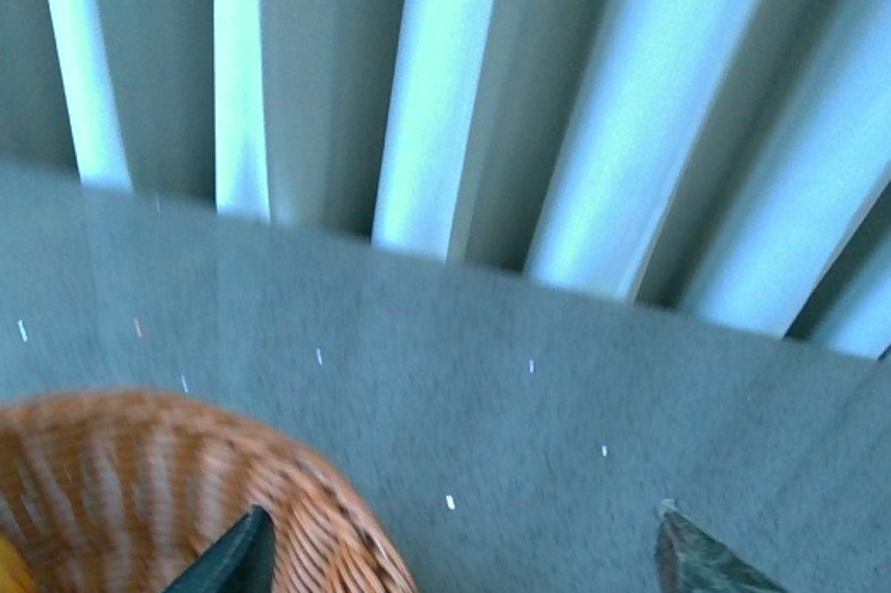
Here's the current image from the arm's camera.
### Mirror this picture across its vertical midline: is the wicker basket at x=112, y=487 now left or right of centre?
Right.

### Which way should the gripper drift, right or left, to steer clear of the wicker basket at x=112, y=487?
Right.

